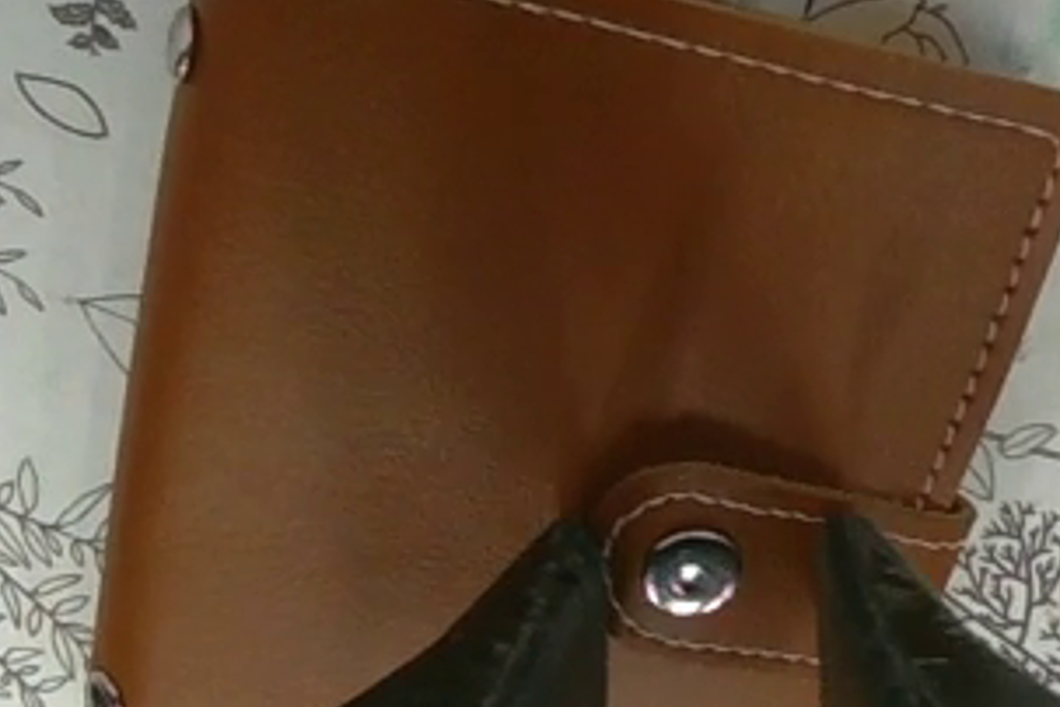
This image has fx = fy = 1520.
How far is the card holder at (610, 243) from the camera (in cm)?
14.5
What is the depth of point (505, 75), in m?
0.126
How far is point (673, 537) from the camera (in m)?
0.142
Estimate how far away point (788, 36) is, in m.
0.126
